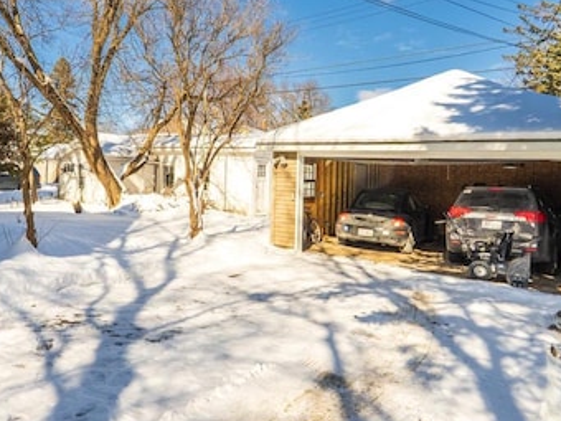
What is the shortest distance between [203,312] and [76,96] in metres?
12.7

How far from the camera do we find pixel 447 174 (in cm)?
1543

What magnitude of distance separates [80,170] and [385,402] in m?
23.1

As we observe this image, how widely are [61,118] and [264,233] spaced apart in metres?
7.87

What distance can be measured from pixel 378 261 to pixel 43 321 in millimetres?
6667

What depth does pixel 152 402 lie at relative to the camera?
135 inches

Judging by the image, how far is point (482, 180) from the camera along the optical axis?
49.8 ft

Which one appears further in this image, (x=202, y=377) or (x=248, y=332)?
(x=248, y=332)

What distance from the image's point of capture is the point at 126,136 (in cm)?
2763

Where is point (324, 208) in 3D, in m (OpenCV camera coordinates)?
(1.10, -0.07, 13.13)

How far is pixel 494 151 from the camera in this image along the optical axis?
838cm

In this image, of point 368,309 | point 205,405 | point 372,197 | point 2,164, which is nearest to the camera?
point 205,405

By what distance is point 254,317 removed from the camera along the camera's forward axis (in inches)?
225

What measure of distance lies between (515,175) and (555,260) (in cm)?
595

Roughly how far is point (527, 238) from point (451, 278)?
143 cm

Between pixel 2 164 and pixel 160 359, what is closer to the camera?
pixel 160 359

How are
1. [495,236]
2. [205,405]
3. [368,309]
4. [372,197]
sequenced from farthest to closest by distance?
[372,197], [495,236], [368,309], [205,405]

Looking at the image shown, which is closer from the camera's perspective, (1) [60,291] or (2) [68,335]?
(2) [68,335]

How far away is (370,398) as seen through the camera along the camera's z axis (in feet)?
12.6

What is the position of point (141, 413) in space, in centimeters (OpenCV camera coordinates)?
(-97, 138, 326)

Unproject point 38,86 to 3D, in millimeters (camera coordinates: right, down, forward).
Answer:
(-4917, -2513, 9073)

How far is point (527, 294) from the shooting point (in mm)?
7562

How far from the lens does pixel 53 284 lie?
6474mm
